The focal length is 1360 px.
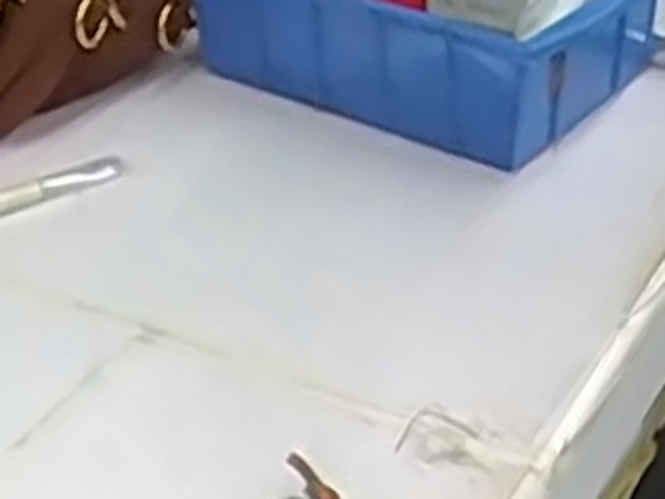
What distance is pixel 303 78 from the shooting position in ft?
2.120

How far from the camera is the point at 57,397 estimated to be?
48.1 cm

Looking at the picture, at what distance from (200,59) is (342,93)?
0.097m

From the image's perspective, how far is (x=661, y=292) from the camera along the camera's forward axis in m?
0.502

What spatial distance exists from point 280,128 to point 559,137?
13.1 centimetres

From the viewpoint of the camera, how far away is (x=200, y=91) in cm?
67.3

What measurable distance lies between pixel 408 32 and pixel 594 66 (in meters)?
0.088

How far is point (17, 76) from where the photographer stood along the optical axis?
23.96 inches

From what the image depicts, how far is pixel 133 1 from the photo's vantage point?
651mm

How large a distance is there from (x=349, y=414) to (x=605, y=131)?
216 mm

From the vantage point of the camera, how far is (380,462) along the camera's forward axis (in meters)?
0.445

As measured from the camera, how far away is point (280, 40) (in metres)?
0.642

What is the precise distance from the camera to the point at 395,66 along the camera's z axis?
60.1cm

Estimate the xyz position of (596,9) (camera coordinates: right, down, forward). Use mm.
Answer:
(116, -105, 593)

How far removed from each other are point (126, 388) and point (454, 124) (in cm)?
19.9

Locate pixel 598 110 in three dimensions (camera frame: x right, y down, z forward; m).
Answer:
(0.122, -0.064, 0.624)

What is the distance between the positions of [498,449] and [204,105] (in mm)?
287

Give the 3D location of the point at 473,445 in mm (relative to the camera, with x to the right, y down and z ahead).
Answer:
(45, 63, 437)
